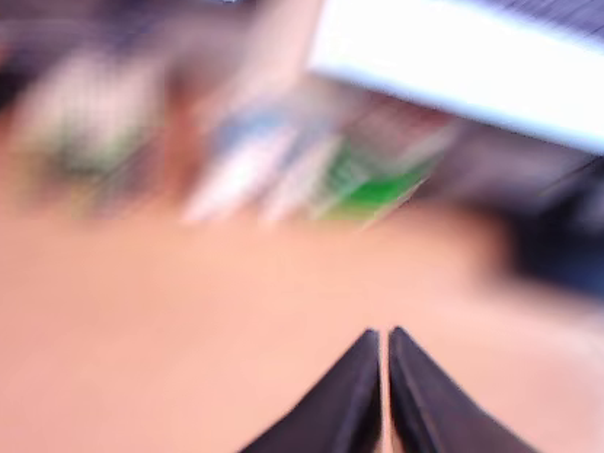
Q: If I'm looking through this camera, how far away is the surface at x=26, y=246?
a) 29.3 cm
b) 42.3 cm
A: b
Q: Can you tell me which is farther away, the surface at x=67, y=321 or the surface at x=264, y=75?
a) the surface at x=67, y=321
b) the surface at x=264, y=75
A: b
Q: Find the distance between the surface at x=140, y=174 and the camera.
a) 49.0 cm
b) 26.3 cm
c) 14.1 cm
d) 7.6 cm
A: a
